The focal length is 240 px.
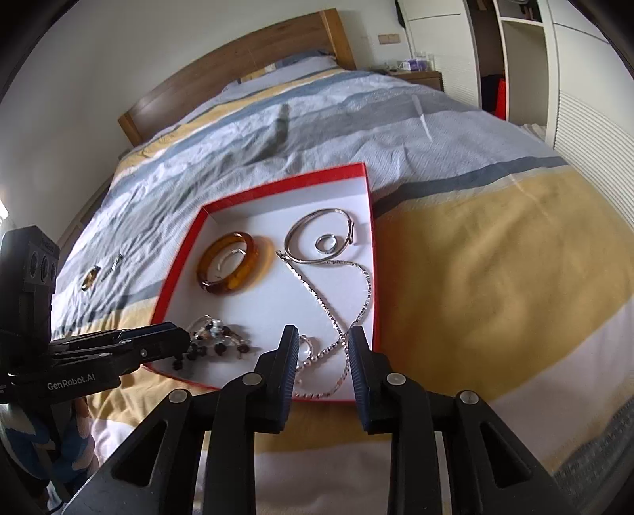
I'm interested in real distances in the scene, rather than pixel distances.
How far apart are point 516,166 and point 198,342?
0.38 m

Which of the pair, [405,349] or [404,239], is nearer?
[405,349]

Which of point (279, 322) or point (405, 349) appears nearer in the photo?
point (405, 349)

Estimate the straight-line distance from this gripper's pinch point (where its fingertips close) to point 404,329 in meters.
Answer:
0.06

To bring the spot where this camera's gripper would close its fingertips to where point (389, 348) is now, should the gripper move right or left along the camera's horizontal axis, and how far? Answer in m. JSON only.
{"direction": "right", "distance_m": 0.041}

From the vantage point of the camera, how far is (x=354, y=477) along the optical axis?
0.10 m

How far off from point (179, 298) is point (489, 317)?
0.28 meters

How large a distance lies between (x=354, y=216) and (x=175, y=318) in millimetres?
207

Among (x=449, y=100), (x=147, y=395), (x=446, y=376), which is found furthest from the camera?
(x=449, y=100)

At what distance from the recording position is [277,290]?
209mm

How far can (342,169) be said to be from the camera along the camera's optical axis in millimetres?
224

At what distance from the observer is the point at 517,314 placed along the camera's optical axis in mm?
123

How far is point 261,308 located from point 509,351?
0.19 meters

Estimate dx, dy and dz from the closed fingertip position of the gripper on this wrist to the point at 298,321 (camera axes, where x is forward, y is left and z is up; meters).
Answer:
(0.057, 0.019, -0.003)

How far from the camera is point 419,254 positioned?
175mm

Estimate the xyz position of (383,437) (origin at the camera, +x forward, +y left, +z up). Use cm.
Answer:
(11.2, -3.4, -9.4)

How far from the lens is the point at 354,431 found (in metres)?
0.12

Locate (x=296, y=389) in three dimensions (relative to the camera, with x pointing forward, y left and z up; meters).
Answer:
(0.153, 0.017, -0.081)

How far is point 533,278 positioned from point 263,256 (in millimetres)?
241

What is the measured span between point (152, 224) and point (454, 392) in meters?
0.54

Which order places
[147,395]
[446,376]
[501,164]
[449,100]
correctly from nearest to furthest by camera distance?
[446,376], [147,395], [501,164], [449,100]

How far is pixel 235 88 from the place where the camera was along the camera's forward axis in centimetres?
114.5

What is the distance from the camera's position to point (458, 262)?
160 mm

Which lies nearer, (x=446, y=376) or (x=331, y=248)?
(x=446, y=376)

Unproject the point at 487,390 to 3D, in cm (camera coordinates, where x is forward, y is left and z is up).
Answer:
(10.5, -9.6, -6.9)

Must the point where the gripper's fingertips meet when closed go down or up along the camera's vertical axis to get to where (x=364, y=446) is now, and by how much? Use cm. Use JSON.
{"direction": "down", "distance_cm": 6.3}

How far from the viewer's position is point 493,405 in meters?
0.10
